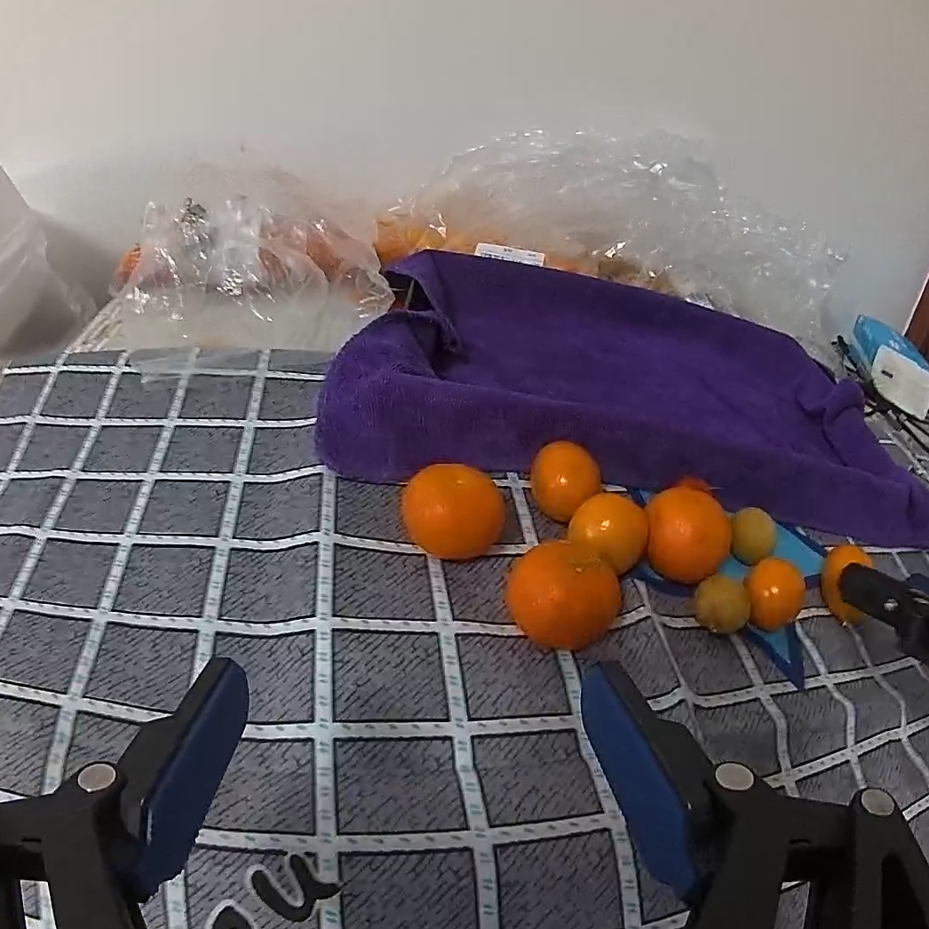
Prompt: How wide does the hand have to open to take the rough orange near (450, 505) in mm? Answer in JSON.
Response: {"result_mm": 39}

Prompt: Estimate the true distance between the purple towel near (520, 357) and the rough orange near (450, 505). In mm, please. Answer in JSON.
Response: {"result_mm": 170}

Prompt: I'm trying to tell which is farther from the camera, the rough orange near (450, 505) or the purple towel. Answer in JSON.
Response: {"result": "purple towel"}

